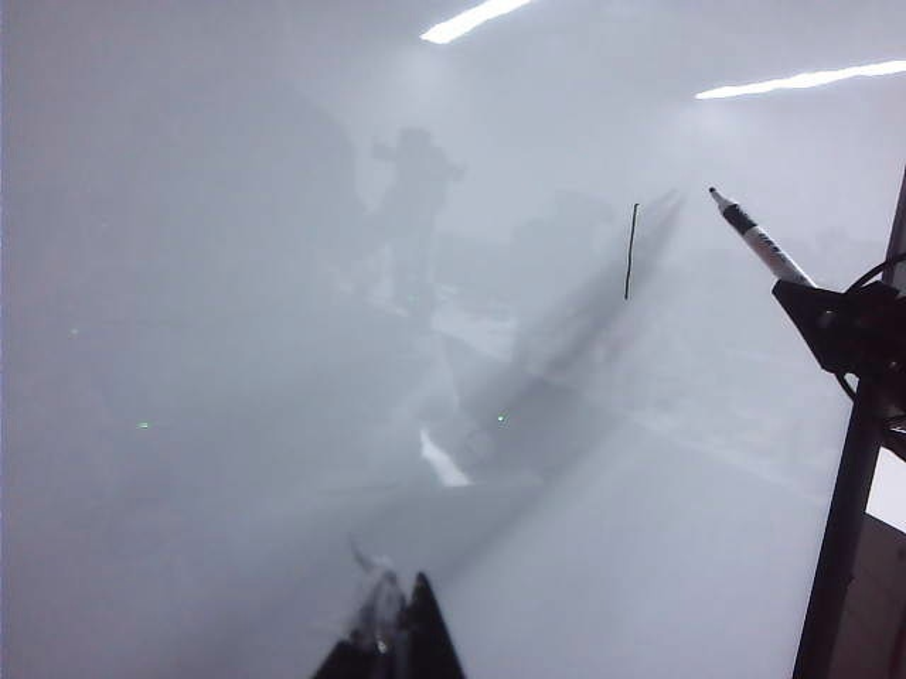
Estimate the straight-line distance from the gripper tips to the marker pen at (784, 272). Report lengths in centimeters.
42.1
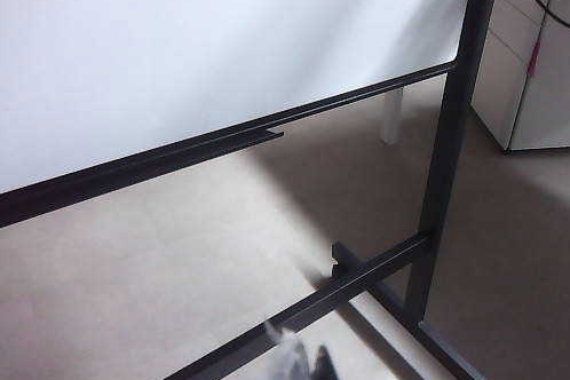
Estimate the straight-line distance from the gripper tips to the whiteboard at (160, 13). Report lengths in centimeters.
40.9
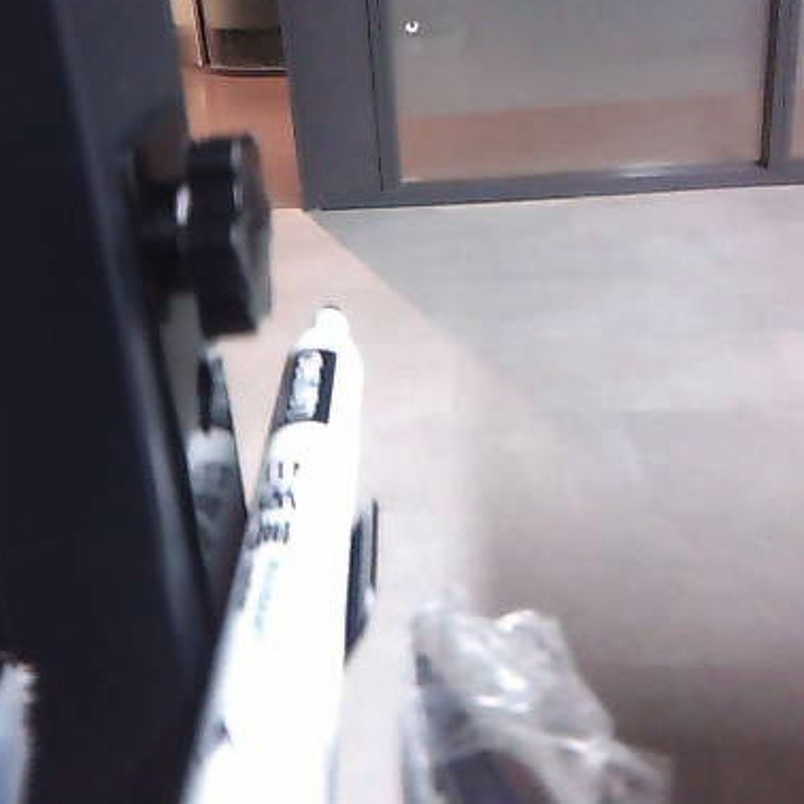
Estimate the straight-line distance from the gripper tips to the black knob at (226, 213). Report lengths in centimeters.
4.6
